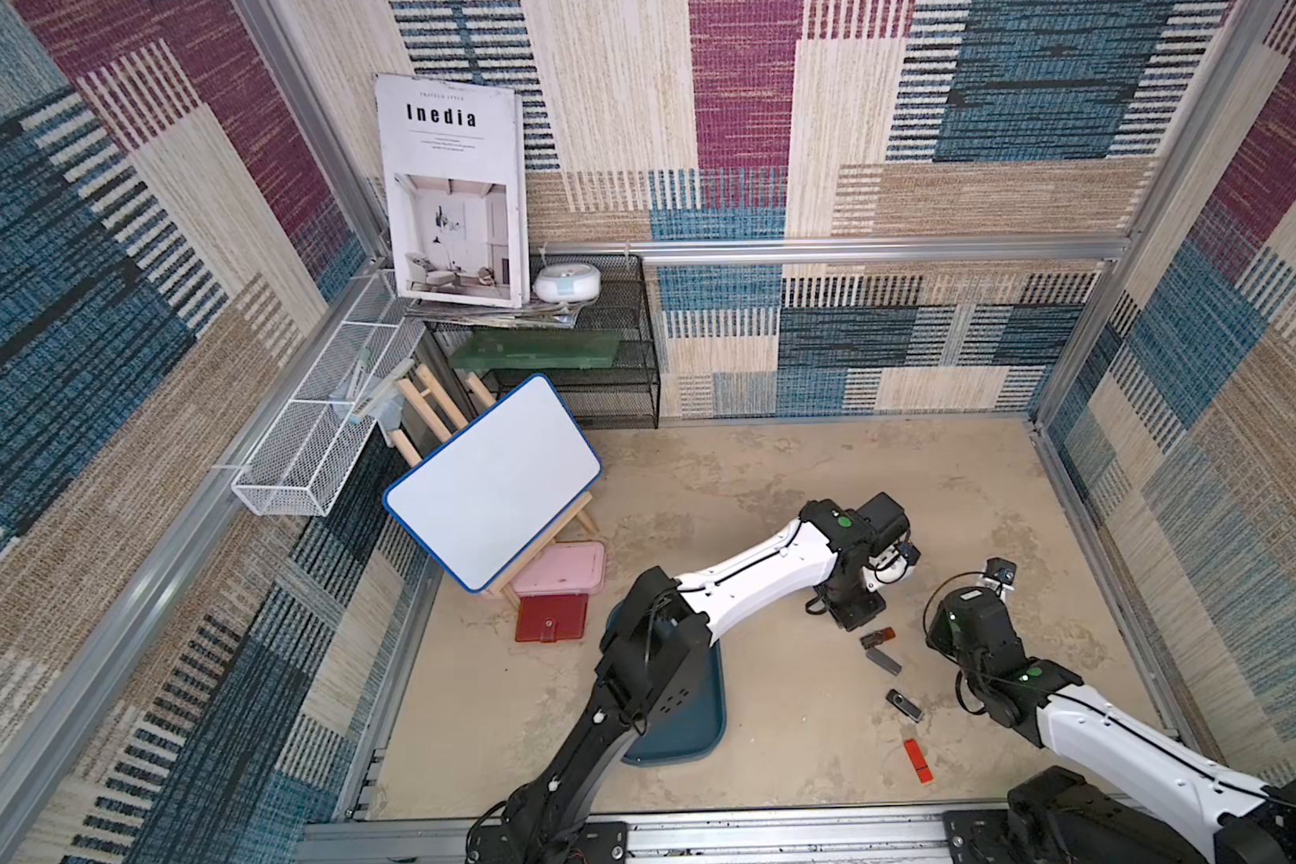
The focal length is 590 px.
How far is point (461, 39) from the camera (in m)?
0.740
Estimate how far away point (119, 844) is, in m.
0.546
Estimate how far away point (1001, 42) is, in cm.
75.6
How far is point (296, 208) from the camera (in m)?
0.786
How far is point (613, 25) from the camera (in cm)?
73.0
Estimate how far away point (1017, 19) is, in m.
0.737
